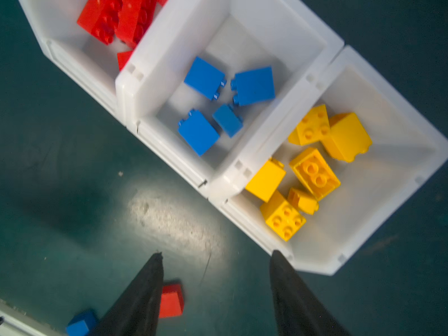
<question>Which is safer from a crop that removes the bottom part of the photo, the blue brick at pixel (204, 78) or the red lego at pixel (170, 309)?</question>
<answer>the blue brick</answer>
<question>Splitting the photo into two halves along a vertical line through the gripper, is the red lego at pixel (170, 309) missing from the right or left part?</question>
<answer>right</answer>
